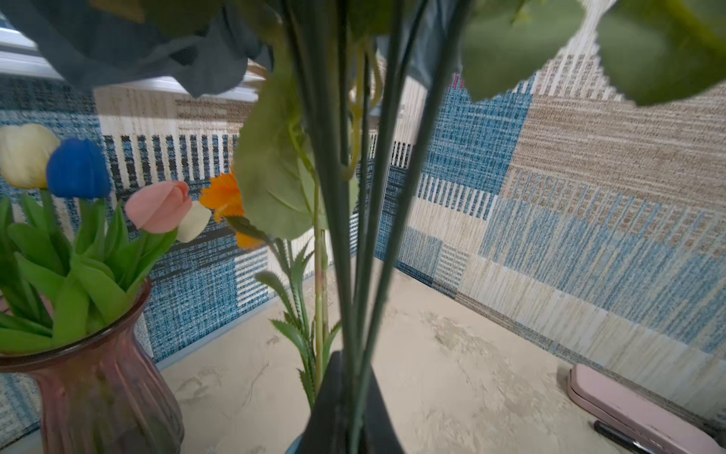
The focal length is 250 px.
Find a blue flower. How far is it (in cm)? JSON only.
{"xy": [76, 172], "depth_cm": 18.3}
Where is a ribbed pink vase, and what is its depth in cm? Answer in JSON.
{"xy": [112, 410], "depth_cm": 21.7}
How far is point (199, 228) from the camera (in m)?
0.283
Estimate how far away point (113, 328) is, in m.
0.183
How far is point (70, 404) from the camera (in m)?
0.197
